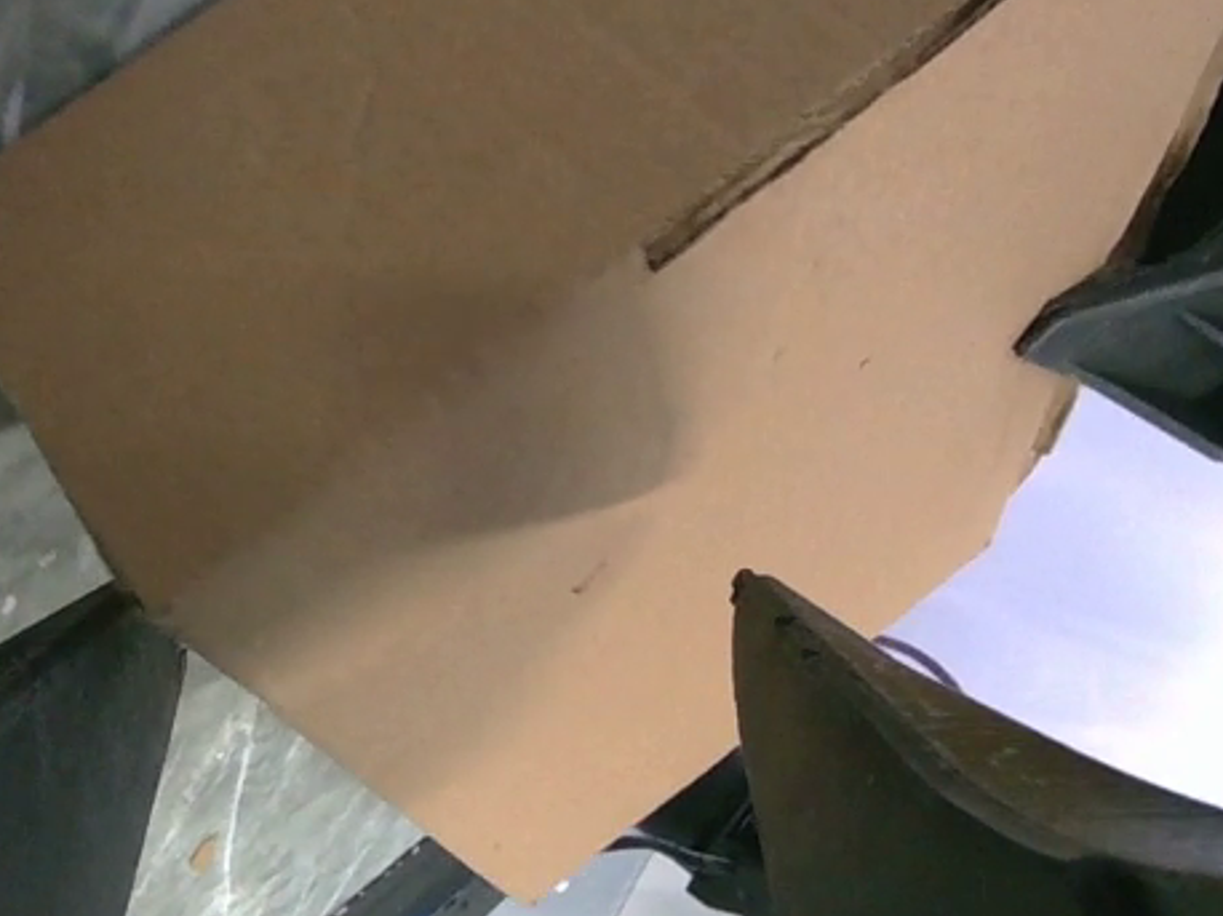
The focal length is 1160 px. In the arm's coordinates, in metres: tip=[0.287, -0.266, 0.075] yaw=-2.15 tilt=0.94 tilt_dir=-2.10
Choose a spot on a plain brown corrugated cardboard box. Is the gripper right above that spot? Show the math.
Plain brown corrugated cardboard box: at (436, 441)
Where the gripper would land: (454, 591)
Error right in the image ≈ -0.006 m
Error up in the image ≈ 0.034 m
Image right, in the arm's axes = (cos(yaw), sin(yaw)) = (cos(-2.15), sin(-2.15)) = (-0.547, -0.837)
Image up, in the arm's axes = (-sin(yaw), cos(yaw)) = (0.837, -0.547)
Move = error right * image right + error up * image up = -0.006 * (-0.547, -0.837) + 0.034 * (0.837, -0.547) = (0.032, -0.014) m
New position = tip + move = (0.287, -0.266) + (0.032, -0.014) = (0.319, -0.280) m
Distance to move = sqrt(0.032^2 + (-0.014)^2) = 0.035 m
Lined up (within 0.02 m)? 0.035 >= 0.02, so no
